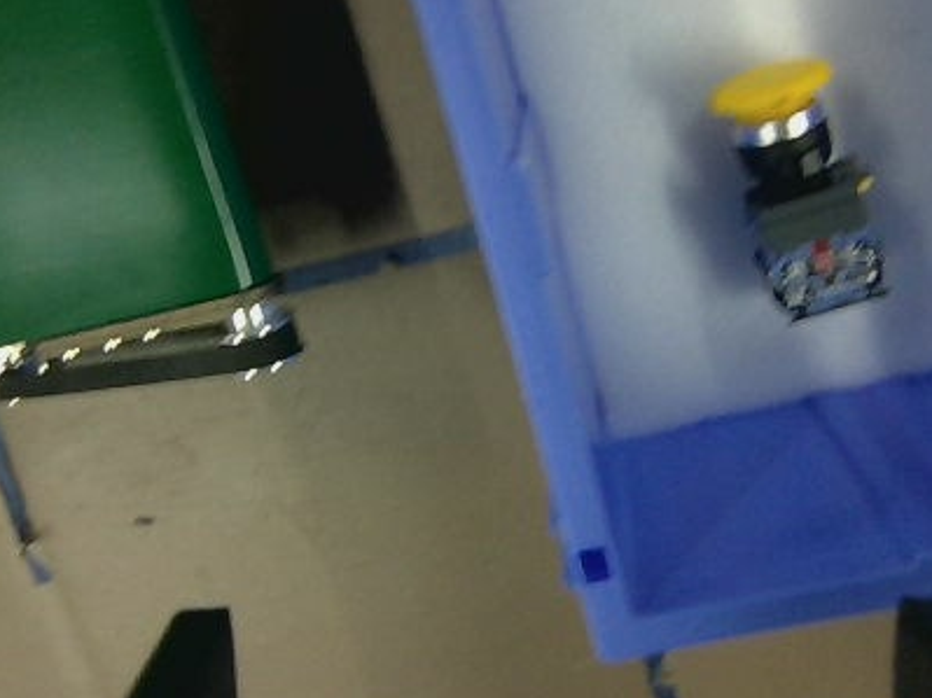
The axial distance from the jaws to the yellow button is 178 mm.
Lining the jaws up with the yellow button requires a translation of 76 mm right and 83 mm up.
